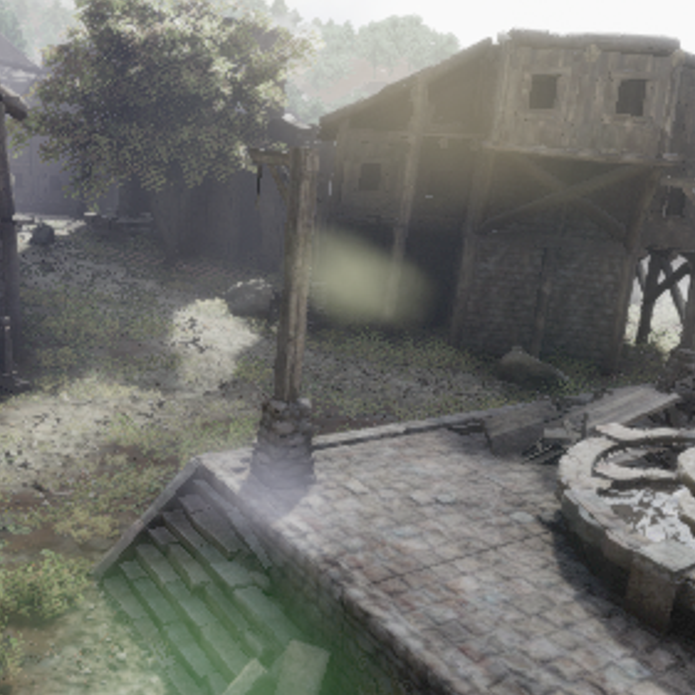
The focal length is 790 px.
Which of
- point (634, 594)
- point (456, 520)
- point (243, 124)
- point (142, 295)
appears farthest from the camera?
point (243, 124)

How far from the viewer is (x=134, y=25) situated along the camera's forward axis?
97.3 feet

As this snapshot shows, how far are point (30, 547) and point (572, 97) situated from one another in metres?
18.2

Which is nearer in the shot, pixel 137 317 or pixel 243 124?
pixel 137 317

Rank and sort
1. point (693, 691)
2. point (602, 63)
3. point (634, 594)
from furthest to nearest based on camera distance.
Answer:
point (602, 63)
point (634, 594)
point (693, 691)

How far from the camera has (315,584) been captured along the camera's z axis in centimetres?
938

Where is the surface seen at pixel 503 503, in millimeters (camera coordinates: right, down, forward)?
(2293, 2330, 11778)

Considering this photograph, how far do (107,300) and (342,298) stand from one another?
936 cm

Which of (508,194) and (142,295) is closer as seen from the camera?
(508,194)

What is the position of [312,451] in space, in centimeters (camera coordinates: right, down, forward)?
(-59, 173, 1297)

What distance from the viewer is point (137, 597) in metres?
10.9

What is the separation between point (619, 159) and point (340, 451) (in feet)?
45.8

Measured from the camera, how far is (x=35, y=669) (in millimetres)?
9429

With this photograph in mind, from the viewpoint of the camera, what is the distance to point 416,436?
1411 cm

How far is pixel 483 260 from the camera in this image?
84.1 ft

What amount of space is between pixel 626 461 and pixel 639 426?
11.8 ft

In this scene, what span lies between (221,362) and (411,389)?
17.7 feet

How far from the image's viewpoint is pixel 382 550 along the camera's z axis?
1007 cm

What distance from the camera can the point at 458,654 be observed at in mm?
8145

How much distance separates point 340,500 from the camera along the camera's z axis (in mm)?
11323

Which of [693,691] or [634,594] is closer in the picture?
[693,691]

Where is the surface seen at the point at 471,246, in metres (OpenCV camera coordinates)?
(3.89, -3.19, 25.49)

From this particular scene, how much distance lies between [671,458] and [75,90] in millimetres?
25886
